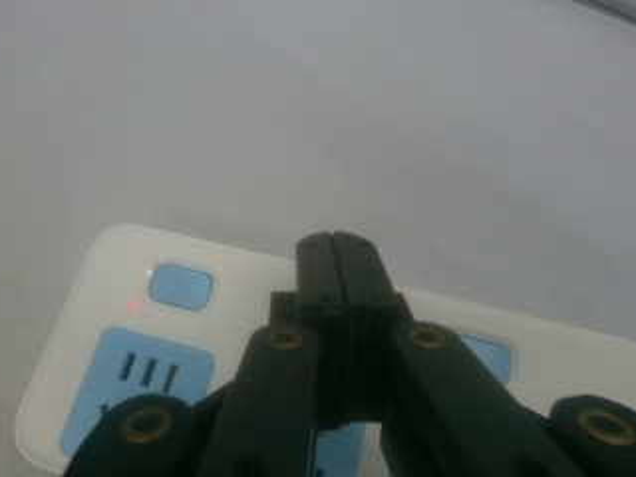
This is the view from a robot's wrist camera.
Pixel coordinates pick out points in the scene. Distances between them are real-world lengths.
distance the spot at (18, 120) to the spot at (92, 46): 0.046 m
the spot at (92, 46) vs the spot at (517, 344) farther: the spot at (92, 46)
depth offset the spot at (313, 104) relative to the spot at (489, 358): 0.062 m
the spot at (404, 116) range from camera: 0.177 m
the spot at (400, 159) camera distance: 0.170 m
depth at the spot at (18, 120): 0.174 m
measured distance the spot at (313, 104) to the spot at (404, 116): 0.037 m
